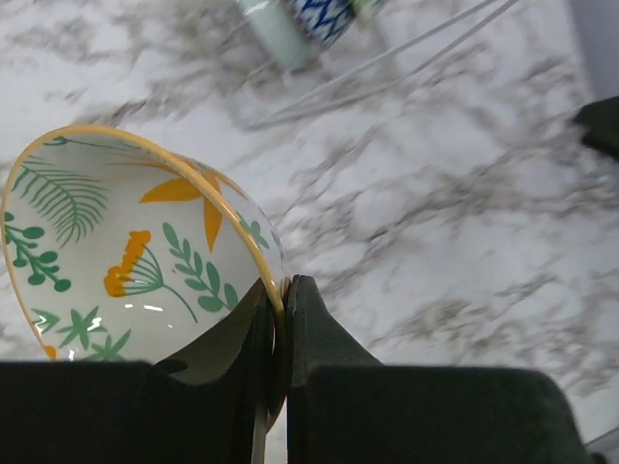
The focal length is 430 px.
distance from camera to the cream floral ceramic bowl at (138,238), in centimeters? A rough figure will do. Approximately 17cm.
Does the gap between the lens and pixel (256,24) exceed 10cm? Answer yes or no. Yes.
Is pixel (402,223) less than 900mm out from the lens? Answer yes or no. Yes.
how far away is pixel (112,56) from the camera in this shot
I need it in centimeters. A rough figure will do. Approximately 39cm.
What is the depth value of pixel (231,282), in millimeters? Approximately 169mm.
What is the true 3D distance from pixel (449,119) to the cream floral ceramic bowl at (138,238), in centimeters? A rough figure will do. Approximately 44cm.
